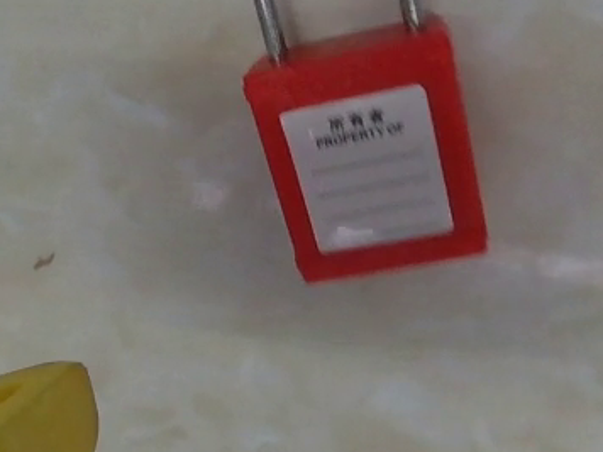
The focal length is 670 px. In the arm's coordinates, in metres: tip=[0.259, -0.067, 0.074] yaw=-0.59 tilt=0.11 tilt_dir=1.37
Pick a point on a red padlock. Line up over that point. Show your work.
Red padlock: at (368, 153)
Spot straight below the gripper: (362, 259)
Gap right in the image ≈ 0.000 m
Gap up in the image ≈ 0.023 m
Image right, in the arm's axes = (cos(yaw), sin(yaw)) = (cos(-0.59), sin(-0.59)) = (0.831, -0.556)
Image up, in the arm's axes = (-sin(yaw), cos(yaw)) = (0.556, 0.831)
Move = gap right * image right + gap up * image up = 0.000 * (0.831, -0.556) + 0.023 * (0.556, 0.831) = (0.013, 0.019) m
New position = tip + move = (0.259, -0.067) + (0.013, 0.019) = (0.272, -0.048) m
Length of the move = sqrt(0.013^2 + 0.019^2) = 0.023 m
Already lined up (within 0.02 m)? 0.023 >= 0.02, so no
